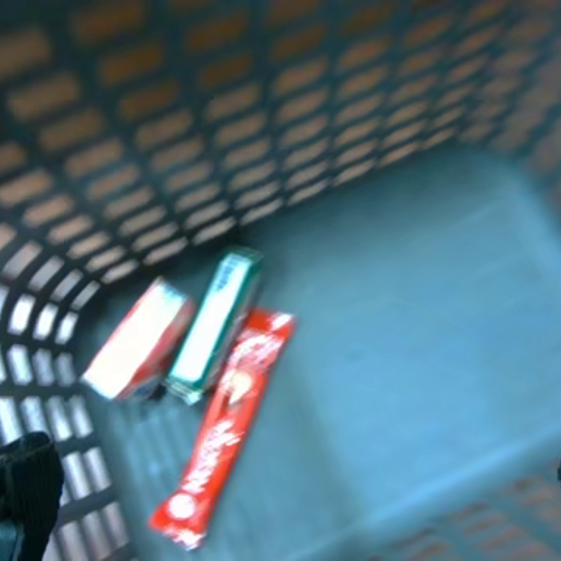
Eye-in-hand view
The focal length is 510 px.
alignment offset from the tool axis to the red sachet seen at [179, 519]:
left by 8.5 centimetres, then down by 20.4 centimetres
fingertip plane to the red sachet seen at [179, 519]:
14.9 centimetres
